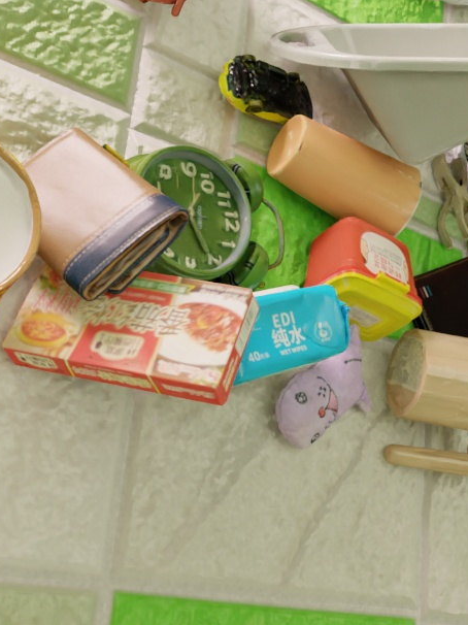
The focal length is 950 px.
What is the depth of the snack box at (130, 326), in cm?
62.1
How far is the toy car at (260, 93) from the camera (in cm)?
82.1
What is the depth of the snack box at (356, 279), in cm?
80.9
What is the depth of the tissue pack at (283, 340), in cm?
70.6
